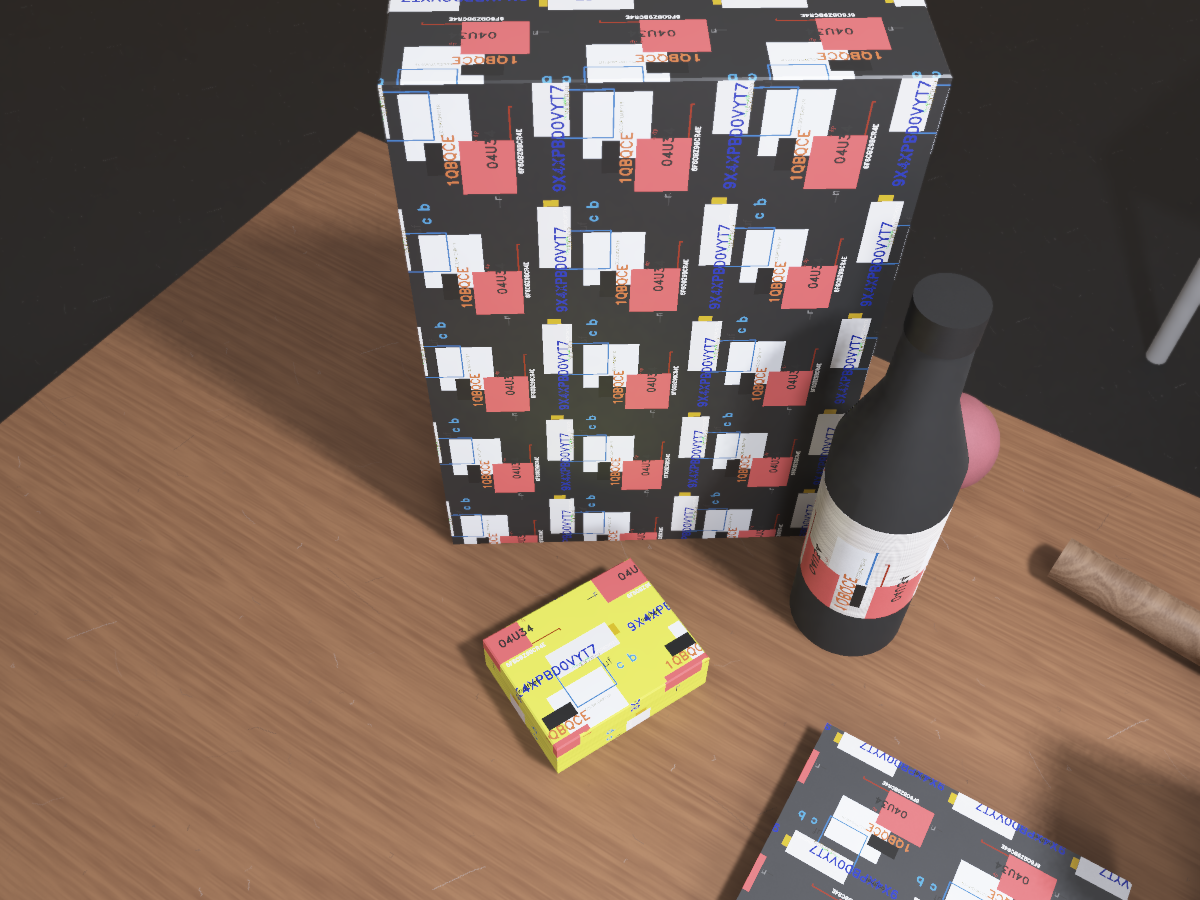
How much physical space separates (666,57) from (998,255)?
1485 millimetres

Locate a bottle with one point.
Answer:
(891, 477)

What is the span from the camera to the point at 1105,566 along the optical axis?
24.14 inches

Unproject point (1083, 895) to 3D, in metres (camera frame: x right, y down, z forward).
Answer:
(0.216, 0.199, 0.519)

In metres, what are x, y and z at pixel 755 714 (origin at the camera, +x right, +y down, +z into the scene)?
(0.079, 0.134, 0.587)

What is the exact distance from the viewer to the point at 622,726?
572 millimetres

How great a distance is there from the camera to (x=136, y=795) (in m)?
0.56

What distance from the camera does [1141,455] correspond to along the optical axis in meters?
1.54

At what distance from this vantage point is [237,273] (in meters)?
0.78

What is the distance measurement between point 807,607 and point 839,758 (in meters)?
0.08

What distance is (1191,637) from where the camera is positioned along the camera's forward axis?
1.942 ft

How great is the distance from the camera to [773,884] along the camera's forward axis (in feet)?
1.71

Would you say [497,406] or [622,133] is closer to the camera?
[622,133]

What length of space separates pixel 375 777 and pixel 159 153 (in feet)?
5.28

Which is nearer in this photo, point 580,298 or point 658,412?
point 580,298

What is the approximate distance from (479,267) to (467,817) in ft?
0.85

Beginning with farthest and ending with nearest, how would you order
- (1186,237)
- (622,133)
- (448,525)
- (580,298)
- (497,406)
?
(1186,237)
(448,525)
(497,406)
(580,298)
(622,133)

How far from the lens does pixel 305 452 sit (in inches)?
27.01
